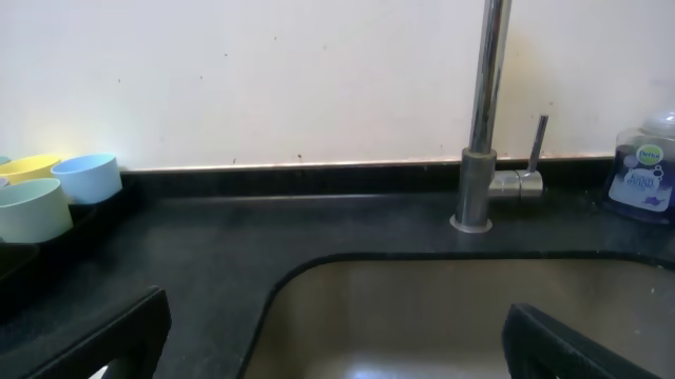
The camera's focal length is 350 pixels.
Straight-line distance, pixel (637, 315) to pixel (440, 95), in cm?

33.2 cm

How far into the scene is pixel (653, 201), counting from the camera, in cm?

41.2 cm

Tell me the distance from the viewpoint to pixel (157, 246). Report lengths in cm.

42.6 cm

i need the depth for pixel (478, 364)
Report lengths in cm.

41.7 cm

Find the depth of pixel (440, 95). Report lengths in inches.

18.0 in

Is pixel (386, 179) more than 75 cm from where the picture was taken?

no

